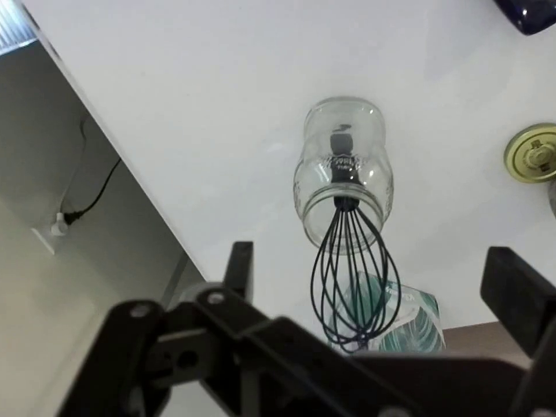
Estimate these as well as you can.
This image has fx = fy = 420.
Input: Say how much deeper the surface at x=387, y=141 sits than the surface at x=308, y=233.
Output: approx. 11.3 centimeters
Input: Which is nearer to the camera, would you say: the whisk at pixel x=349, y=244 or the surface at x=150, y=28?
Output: the whisk at pixel x=349, y=244
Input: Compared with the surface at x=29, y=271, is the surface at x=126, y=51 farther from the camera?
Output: no
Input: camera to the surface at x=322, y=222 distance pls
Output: approx. 33.4 centimeters
